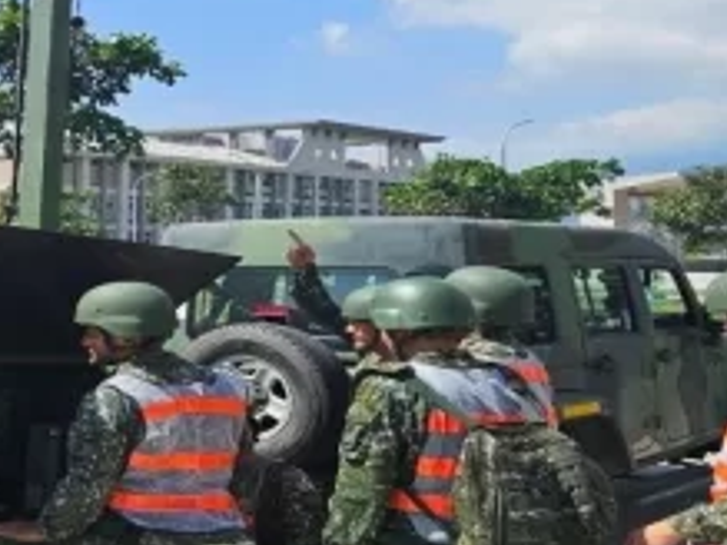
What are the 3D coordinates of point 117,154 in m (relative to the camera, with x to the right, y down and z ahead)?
(-4.72, -2.27, 25.96)

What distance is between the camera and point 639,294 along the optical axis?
8.56m

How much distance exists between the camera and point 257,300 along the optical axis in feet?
24.5

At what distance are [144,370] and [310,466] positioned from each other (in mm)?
1758

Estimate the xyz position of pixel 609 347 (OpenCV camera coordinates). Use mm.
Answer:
(1318, 401, 7980)

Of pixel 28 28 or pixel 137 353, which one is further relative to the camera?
pixel 28 28

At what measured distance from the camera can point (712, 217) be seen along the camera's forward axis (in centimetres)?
5178

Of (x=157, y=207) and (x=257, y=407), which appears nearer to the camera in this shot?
(x=257, y=407)

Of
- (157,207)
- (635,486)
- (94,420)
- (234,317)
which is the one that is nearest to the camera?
(94,420)

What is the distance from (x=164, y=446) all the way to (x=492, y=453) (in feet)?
3.10

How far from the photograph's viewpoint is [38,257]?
460 cm

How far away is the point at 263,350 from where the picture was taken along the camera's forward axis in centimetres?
585

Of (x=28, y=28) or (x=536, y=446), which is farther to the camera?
(x=28, y=28)

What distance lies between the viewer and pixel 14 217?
31.9 ft

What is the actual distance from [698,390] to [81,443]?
19.6ft

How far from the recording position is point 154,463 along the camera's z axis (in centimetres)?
404

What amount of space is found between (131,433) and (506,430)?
3.58ft

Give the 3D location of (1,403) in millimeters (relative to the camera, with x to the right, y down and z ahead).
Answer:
(-1421, 526, 5262)

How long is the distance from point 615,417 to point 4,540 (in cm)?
446

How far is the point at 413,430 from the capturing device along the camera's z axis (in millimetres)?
4207

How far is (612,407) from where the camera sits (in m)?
7.85

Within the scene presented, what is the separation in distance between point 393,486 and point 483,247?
322 cm

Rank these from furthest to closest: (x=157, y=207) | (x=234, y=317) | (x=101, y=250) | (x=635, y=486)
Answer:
(x=157, y=207) > (x=635, y=486) > (x=234, y=317) > (x=101, y=250)
